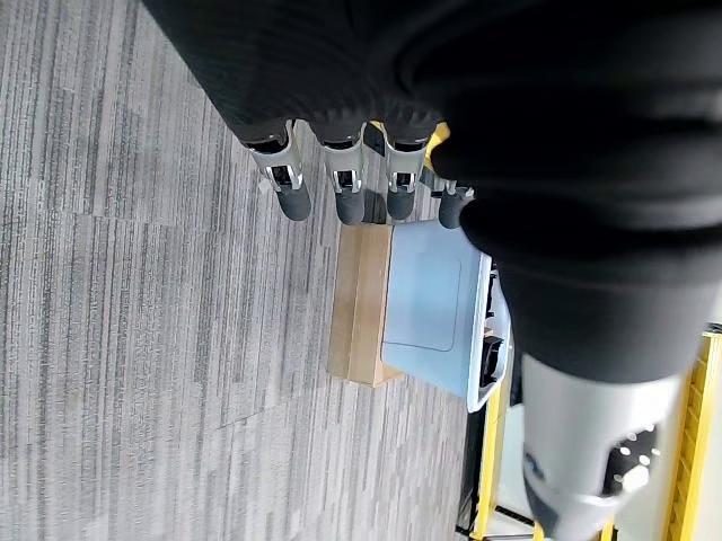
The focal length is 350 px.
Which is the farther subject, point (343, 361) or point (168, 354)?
point (343, 361)

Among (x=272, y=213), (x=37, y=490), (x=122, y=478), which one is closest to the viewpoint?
(x=37, y=490)

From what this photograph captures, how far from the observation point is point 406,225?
94.3 centimetres

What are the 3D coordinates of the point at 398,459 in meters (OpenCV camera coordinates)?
(0.124, 0.694, 1.456)

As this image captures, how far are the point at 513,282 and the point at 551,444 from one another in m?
0.03

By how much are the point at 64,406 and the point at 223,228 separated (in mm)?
378

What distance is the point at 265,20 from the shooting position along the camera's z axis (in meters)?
0.06

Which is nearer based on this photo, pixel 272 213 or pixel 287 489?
pixel 272 213

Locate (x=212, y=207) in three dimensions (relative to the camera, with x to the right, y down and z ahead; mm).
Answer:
(-296, -158, 671)

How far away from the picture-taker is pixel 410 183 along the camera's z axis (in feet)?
0.55

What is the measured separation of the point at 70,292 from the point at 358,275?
0.64 m

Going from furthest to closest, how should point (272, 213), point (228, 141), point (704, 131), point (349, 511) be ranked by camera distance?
point (349, 511) → point (272, 213) → point (228, 141) → point (704, 131)

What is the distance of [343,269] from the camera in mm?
1026

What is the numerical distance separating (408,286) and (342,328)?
0.787ft

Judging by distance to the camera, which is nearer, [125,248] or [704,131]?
[704,131]

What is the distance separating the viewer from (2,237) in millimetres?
448

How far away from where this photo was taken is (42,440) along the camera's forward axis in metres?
0.50

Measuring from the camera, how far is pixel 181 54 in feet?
0.25

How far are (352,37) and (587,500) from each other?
0.10m

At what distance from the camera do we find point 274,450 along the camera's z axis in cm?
87.9

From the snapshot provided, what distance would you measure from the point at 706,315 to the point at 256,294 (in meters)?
0.78

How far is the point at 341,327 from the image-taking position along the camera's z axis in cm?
102.9

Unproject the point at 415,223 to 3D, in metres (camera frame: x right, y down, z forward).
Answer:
(0.123, -0.178, 0.925)
